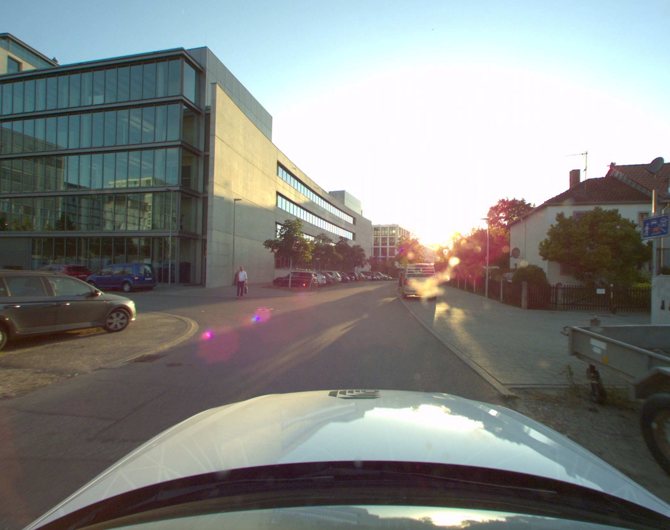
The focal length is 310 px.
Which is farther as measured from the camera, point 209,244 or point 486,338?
point 209,244

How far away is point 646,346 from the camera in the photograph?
3452 mm

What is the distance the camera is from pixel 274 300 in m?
16.8

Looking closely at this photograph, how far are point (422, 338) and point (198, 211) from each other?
24.3 meters

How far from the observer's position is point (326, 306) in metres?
14.2

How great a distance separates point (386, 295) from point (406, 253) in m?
3.96

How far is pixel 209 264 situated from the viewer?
2346cm

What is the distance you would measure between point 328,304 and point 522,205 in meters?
48.0

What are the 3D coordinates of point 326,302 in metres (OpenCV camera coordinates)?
(-0.42, 1.88, 15.91)

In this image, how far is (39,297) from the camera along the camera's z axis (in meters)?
6.38

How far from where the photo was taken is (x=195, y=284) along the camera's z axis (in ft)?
84.9

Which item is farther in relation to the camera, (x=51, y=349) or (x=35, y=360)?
(x=51, y=349)

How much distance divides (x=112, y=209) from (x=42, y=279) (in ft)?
77.4

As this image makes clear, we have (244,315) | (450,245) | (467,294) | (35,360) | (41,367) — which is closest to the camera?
(41,367)

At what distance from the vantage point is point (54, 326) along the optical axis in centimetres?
673

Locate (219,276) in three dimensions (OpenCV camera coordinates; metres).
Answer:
(-8.84, 0.89, 24.50)

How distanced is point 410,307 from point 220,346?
871 cm

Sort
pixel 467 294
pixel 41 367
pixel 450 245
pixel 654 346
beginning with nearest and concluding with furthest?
pixel 654 346 → pixel 41 367 → pixel 467 294 → pixel 450 245

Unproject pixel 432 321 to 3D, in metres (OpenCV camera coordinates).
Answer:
(3.00, 1.72, 9.32)

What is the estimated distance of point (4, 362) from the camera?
5.38 m

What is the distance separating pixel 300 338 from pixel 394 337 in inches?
87.0

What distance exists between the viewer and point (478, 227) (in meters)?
33.9

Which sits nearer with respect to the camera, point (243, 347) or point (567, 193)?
point (243, 347)
